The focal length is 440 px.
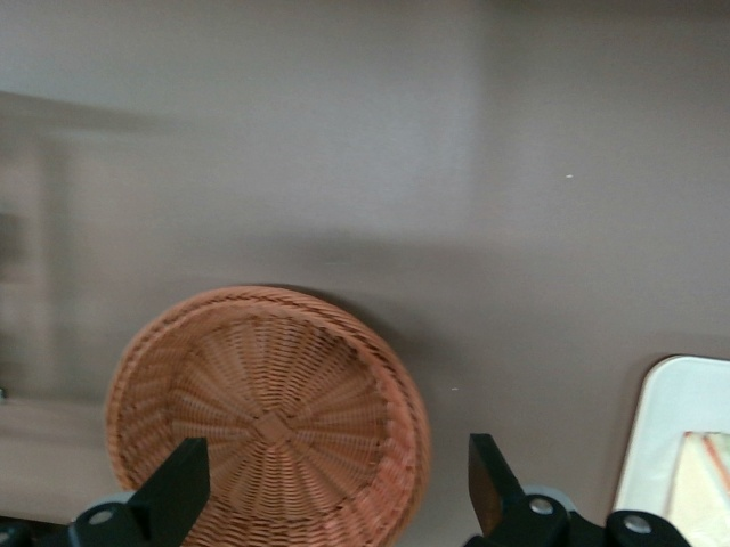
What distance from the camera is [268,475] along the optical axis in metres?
0.448

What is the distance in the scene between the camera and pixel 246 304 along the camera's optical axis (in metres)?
0.371

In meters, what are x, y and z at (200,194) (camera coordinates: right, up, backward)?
(-0.160, 0.081, -0.418)

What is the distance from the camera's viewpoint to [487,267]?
1.352ft

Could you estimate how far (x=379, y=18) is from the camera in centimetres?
38.1

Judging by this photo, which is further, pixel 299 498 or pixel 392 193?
pixel 299 498

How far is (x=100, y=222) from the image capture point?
1.411ft

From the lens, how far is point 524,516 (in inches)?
3.86

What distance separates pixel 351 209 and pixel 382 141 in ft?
0.218

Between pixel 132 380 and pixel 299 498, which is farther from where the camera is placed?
pixel 299 498

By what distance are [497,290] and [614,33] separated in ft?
0.780

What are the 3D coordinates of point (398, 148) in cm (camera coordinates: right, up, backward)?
(2.7, 11.9, -39.9)

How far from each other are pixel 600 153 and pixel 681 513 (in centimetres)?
35.1

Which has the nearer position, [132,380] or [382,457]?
[132,380]

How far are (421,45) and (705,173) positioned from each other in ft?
0.895

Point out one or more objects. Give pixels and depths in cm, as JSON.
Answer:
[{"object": "basket", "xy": [269, 411], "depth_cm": 43.6}, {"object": "tray", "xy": [660, 416], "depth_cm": 42.2}, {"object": "sandwich", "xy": [702, 490], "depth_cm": 40.2}]

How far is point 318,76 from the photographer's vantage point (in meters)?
0.393

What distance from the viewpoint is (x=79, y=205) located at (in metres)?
0.429
